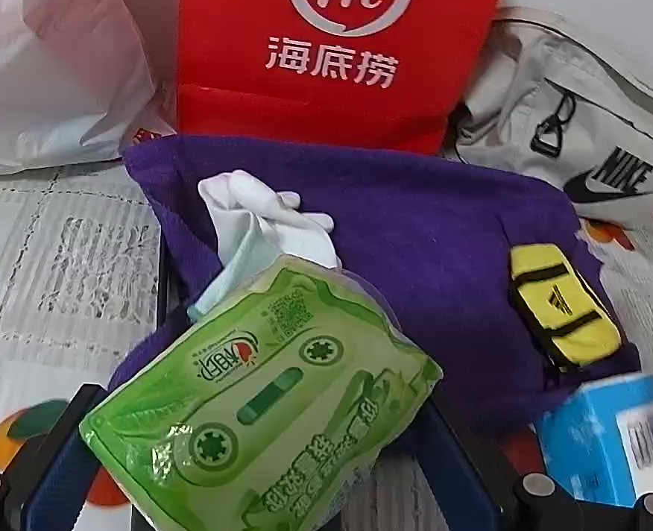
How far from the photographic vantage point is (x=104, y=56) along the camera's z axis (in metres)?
0.256

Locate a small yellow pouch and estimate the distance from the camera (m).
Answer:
(563, 315), 0.310 m

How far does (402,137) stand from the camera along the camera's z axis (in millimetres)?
373

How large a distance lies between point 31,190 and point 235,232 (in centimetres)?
17.4

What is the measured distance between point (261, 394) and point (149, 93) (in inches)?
12.15

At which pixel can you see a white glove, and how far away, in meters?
(268, 207), 0.261 meters

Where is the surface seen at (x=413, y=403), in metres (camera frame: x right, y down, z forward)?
(0.021, 0.032, 0.103)

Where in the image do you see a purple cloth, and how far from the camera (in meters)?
(417, 230), 0.351 meters

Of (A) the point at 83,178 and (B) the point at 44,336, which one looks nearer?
(B) the point at 44,336

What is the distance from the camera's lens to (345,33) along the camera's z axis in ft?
0.972

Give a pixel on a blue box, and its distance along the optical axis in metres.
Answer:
[603, 438], 0.211 metres

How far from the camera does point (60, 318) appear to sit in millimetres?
231

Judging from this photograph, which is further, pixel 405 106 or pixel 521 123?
pixel 521 123

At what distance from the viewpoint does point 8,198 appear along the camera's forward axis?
0.270 metres

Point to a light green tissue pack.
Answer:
(268, 409)

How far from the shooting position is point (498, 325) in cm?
31.2

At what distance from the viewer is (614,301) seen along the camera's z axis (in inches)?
15.10

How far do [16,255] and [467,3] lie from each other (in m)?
0.358

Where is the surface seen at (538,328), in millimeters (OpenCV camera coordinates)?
(152, 43, 300)

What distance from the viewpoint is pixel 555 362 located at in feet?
0.941

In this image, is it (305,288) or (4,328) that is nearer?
(305,288)

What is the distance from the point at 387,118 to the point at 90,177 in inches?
9.31

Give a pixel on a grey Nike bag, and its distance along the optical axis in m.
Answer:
[581,124], 0.367 m
